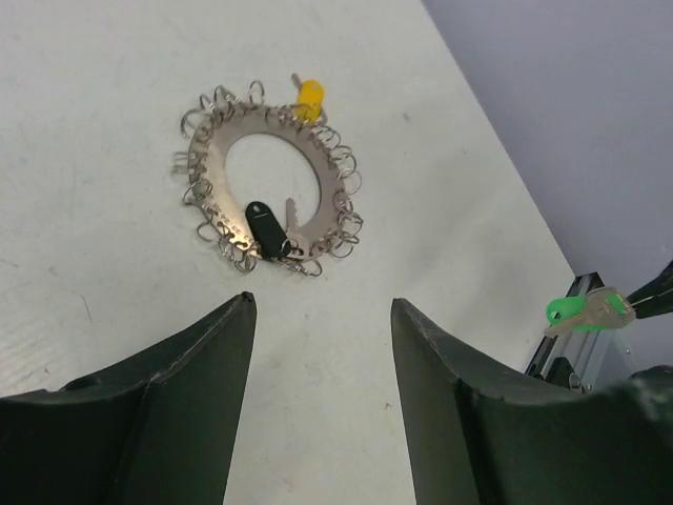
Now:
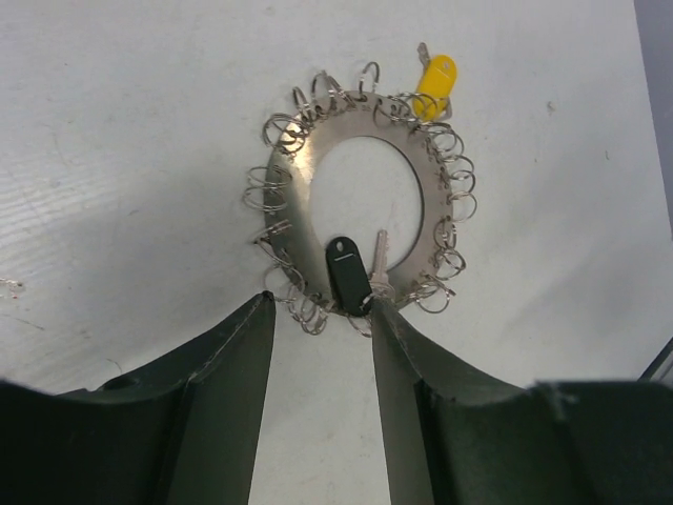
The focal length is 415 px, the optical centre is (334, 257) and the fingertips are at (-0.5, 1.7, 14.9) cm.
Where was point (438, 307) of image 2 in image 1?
[345, 252]
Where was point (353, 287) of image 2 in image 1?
[272, 237]
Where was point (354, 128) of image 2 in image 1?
[252, 127]
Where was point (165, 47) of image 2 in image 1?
[101, 74]
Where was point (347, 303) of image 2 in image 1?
[269, 249]
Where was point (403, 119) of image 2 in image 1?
[289, 119]
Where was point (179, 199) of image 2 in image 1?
[121, 173]
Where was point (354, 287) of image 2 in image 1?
[273, 237]
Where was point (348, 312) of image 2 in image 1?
[272, 256]
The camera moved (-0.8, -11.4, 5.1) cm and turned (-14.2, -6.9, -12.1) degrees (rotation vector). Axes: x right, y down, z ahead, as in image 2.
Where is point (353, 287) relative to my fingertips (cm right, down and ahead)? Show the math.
In image 1: (272, 237)
Lens distortion: small
Corrected for the turn = (272, 237) rotated by (14.2, 6.9, 12.1) degrees = (338, 124)
Parallax in y = 124 - 287 = -163 px
Pixels from centre = 124 - 257 = -133 px
Depth = (focal length × move down - pixels from centre × move ahead) / parallax = (415 × (-11.4) - (-133) × 5.1) / (-163) = (-4731 - (-678.3)) / (-163) = -4052.7 / (-163) = 24.9 cm
Right of the camera = (x - centre x) × depth / focal length = (353 - 334) × 24.9 / 415 = 1.1 cm
Down from the camera = (y - centre y) × depth / focal length = (287 - 257) × 24.9 / 415 = 1.8 cm
From the fingertips = (right, down, depth) - fingertips = (1.1, 1.8, 24.9) - (-0.5, 1.7, 14.9) = (1.6, 0.1, 10.0) cm
Between the fingers? no
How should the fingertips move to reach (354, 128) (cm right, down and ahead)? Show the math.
In image 1: (252, 127)
Lens distortion: small
Corrected for the turn = (252, 127) rotated by (14.2, 6.9, 12.1) degrees = (340, -6)
Parallax in y = -6 - 128 = -134 px
Pixels from centre = -6 - 257 = -263 px
Depth = (focal length × move down - pixels from centre × move ahead) / parallax = (415 × (-11.4) - (-263) × 5.1) / (-134) = (-4731 - (-1341.3)) / (-134) = -3389.7 / (-134) = 25.3 cm
Right of the camera = (x - centre x) × depth / focal length = (354 - 334) × 25.3 / 415 = 1.2 cm
Down from the camera = (y - centre y) × depth / focal length = (128 - 257) × 25.3 / 415 = -7.9 cm
From the fingertips = (right, down, depth) - fingertips = (1.2, -7.9, 25.3) - (-0.5, 1.7, 14.9) = (1.7, -9.6, 10.4) cm
Between the fingers? no
